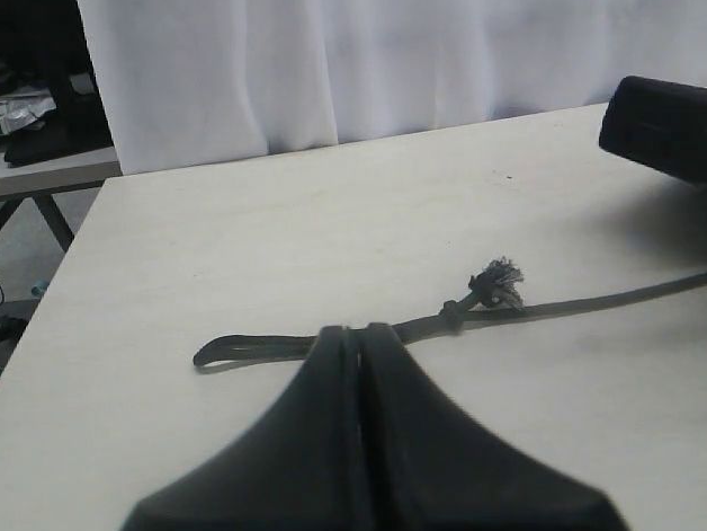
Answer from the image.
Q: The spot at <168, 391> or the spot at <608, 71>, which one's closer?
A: spot at <168, 391>
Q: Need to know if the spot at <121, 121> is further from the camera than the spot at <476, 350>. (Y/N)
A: Y
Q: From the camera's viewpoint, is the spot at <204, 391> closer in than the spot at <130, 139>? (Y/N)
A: Y
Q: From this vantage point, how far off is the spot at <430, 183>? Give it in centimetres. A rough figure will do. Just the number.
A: 56
